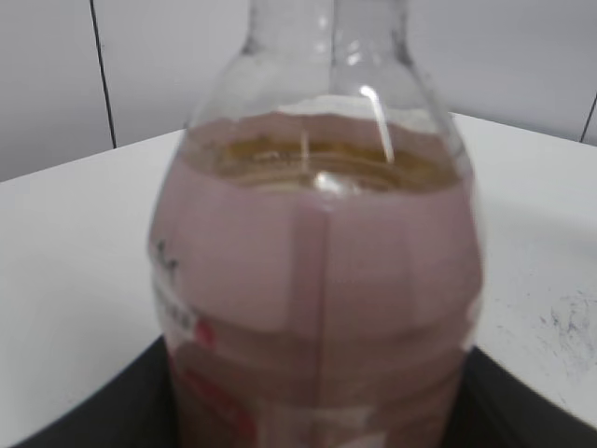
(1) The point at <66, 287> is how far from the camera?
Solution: 262 millimeters
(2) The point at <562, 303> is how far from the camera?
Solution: 272 millimeters
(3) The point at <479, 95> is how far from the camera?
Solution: 566 millimeters
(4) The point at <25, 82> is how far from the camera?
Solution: 441 millimeters
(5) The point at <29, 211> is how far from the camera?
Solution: 319 millimeters
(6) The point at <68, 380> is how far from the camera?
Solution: 210 millimeters
